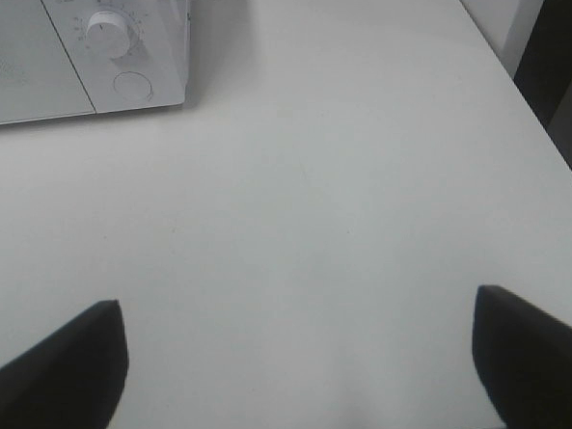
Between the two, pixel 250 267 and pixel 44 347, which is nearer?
pixel 44 347

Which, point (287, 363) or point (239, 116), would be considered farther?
point (239, 116)

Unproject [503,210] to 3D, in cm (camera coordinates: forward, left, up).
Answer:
(42.4, -19.1, 0.4)

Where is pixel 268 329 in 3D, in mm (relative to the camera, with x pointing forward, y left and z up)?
(371, 13, -87)

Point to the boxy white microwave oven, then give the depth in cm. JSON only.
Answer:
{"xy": [41, 54], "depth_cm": 43.9}

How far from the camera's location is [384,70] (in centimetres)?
54.5

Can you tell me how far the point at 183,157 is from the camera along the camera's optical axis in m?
0.481

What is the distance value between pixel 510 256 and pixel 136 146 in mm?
365

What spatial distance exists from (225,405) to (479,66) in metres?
0.446

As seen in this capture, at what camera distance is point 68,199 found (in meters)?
0.457

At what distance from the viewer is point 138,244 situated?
0.423 m

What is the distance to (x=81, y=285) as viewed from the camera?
0.402m

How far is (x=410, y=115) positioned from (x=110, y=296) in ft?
1.107

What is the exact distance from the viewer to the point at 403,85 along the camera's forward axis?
530 mm

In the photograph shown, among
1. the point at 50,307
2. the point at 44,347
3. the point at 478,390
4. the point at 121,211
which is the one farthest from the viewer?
the point at 121,211

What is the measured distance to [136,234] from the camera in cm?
42.9

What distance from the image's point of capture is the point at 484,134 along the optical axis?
0.480 m

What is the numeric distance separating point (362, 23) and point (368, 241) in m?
0.325
